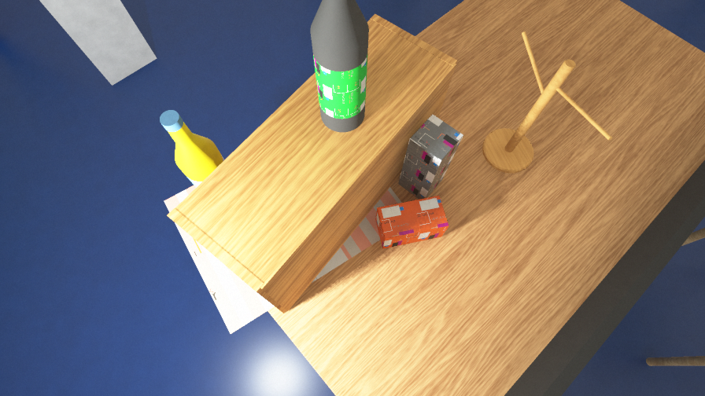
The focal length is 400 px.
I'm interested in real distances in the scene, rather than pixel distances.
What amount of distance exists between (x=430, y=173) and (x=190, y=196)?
43.2 cm

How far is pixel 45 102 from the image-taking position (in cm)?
189.4

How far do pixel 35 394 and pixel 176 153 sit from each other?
1.329m

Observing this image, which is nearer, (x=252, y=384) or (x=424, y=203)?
(x=424, y=203)

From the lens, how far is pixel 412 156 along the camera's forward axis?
769 mm

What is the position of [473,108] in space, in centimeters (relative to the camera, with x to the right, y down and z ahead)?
(30.1, -22.4, 98.9)

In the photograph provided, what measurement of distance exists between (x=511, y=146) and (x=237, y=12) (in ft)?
5.885

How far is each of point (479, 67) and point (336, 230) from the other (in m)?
0.625

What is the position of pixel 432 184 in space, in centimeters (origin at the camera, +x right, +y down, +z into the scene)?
(16.4, -2.8, 81.5)

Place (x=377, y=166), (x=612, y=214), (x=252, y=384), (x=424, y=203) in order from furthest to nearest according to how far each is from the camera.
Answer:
1. (x=252, y=384)
2. (x=612, y=214)
3. (x=424, y=203)
4. (x=377, y=166)

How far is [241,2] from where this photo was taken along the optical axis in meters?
2.152

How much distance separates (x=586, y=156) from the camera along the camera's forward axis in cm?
93.5

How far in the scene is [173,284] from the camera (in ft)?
5.104

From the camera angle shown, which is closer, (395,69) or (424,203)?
(395,69)

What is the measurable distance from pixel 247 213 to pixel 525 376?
0.579m

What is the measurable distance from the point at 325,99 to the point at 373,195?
26.6cm

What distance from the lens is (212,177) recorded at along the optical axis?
63.8 cm

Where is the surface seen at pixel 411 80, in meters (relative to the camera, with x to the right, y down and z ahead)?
(0.107, -0.211, 0.715)

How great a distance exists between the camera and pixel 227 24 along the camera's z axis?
2.089 m

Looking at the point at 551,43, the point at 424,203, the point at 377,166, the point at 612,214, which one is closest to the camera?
the point at 377,166

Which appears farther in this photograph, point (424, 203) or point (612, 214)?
point (612, 214)

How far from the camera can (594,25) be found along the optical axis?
3.600 ft

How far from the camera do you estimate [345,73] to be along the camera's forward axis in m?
0.538
